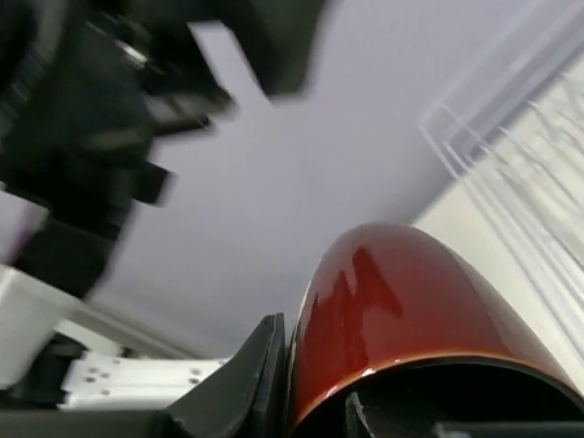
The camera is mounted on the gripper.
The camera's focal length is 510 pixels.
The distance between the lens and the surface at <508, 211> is 546 millimetres.
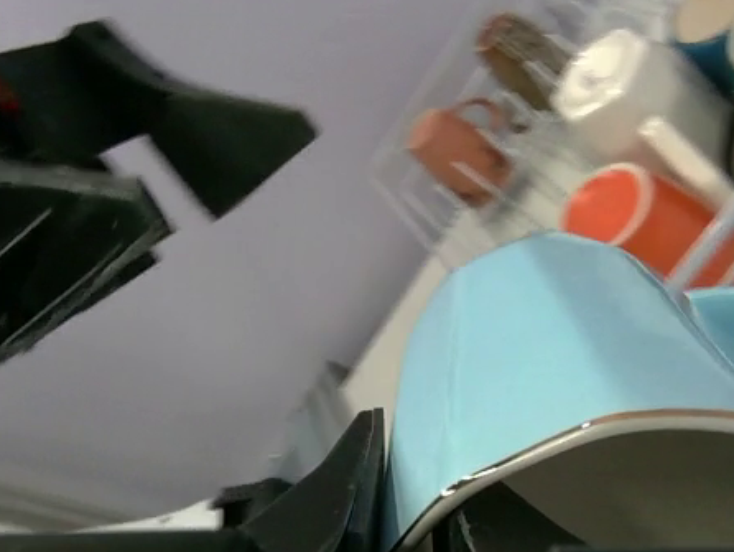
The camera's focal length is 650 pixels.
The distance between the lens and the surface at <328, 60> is 657 millimetres.
